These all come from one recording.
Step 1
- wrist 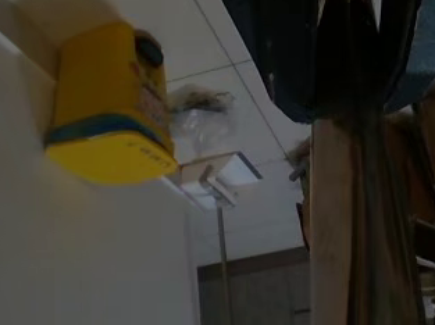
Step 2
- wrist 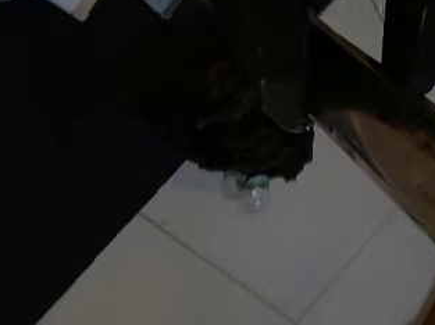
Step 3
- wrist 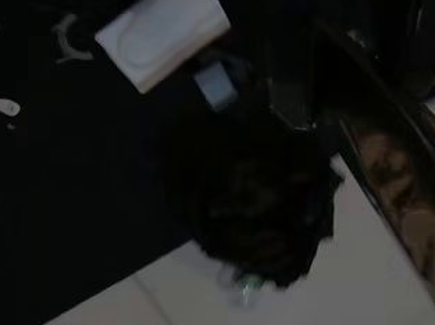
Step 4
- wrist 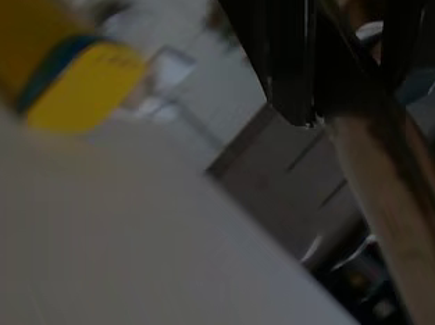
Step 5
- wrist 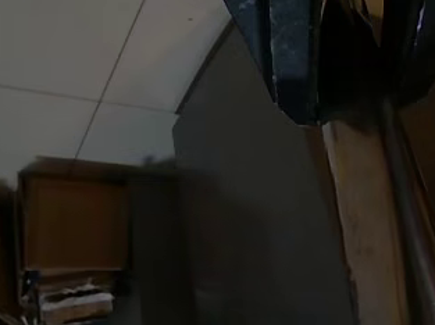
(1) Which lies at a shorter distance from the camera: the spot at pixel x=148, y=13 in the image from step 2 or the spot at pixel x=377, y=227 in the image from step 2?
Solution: the spot at pixel x=148, y=13 in the image from step 2
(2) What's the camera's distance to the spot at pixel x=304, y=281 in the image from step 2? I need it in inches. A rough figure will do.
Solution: 41 inches
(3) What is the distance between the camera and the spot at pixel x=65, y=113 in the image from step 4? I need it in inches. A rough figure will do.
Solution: 41 inches
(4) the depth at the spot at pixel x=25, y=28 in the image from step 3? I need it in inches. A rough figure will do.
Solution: 26 inches
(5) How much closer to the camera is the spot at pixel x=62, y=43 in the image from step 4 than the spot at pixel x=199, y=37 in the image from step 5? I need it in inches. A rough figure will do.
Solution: 6 inches
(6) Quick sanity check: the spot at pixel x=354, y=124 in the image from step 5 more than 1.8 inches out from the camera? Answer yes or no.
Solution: yes
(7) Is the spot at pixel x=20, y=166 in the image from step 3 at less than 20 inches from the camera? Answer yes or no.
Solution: no
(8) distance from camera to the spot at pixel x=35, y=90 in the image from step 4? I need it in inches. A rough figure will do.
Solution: 38 inches
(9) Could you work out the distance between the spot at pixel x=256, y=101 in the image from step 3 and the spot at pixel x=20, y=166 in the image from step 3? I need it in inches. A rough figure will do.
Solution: 12 inches
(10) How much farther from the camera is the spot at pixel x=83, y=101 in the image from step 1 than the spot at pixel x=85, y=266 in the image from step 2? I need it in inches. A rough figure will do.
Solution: 10 inches
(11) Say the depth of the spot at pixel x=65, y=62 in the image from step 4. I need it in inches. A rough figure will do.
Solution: 38 inches
